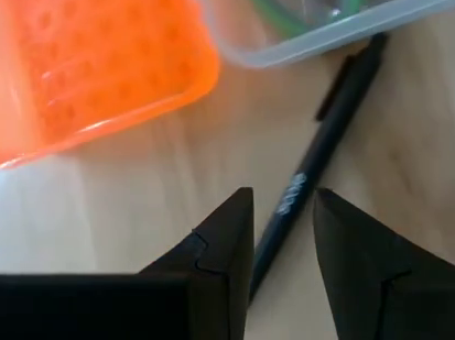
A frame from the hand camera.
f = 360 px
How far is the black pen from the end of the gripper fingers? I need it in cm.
6.3 centimeters
